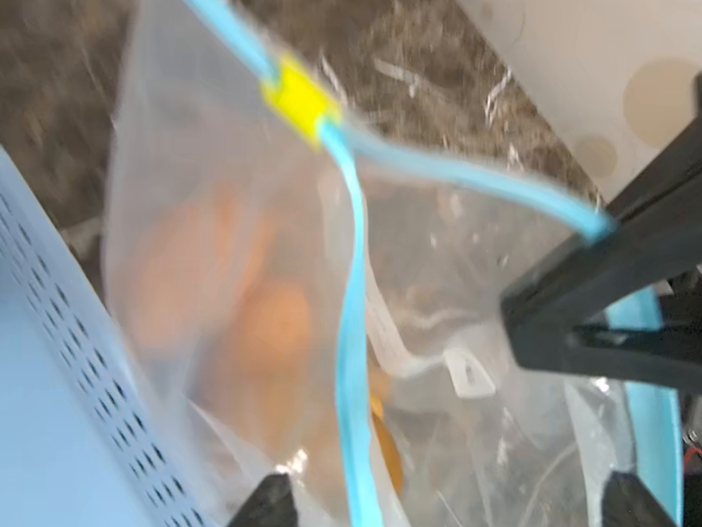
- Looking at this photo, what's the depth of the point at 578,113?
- Approximately 626 mm
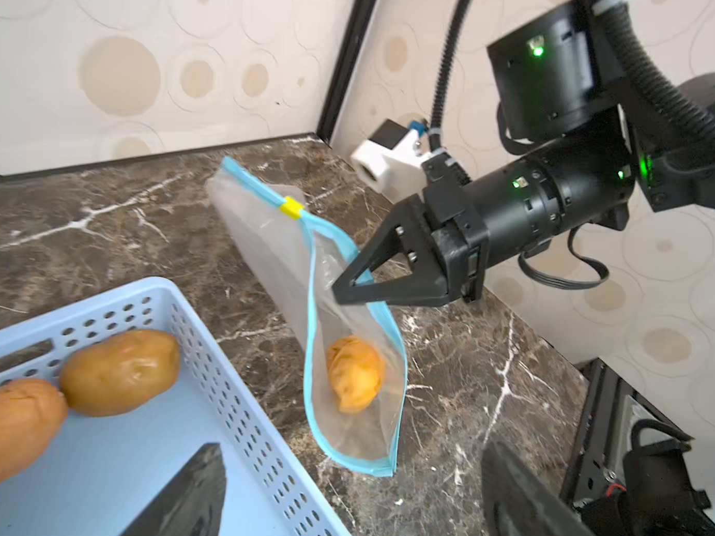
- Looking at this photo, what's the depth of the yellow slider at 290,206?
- Approximately 246 mm
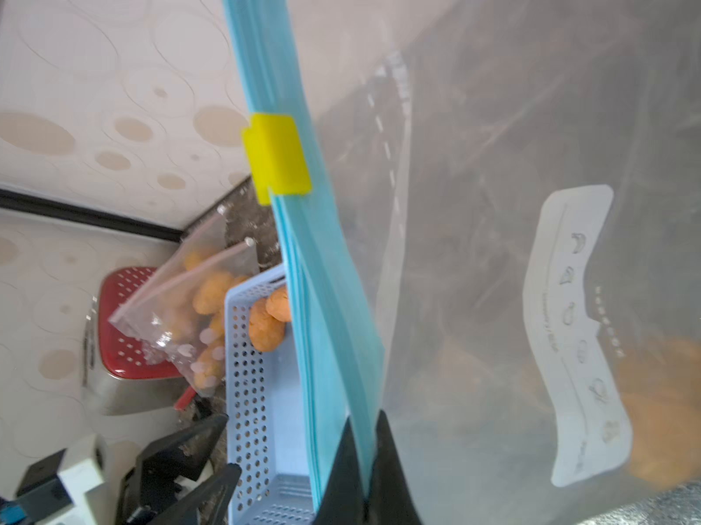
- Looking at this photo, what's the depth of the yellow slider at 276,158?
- Approximately 70 mm
